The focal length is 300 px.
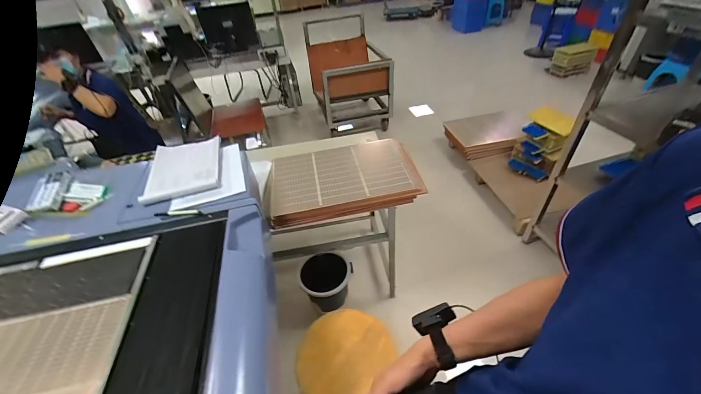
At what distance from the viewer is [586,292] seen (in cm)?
26.9

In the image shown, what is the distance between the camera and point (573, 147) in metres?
1.34

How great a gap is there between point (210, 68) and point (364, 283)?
2179mm

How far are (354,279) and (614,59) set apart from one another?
1.47m

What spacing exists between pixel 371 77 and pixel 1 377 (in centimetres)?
253.3

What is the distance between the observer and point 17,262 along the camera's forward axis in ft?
2.41

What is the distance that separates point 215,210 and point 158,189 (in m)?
0.20

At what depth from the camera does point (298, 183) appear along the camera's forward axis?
1121 millimetres

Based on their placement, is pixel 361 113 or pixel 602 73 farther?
pixel 361 113

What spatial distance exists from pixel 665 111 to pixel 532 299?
4.964 ft

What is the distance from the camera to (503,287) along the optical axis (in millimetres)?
1662

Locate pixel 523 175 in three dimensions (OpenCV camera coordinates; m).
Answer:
(1.150, -0.144, 1.971)

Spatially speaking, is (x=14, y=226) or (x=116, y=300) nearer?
(x=116, y=300)

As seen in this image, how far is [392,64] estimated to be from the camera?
2.56 meters

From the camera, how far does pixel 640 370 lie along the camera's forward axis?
18.8 centimetres

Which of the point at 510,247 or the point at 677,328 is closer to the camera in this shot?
the point at 677,328

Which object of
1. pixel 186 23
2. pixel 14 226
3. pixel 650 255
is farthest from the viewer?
pixel 186 23

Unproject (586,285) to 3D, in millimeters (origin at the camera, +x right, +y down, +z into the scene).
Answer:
(215, 80, 270)

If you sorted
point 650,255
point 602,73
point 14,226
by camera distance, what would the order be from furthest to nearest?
point 602,73 > point 14,226 > point 650,255

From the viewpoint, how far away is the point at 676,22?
0.89 meters

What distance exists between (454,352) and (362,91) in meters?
2.52

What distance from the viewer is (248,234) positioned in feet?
2.53

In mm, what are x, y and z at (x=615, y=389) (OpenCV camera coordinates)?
(179, 130, 200)
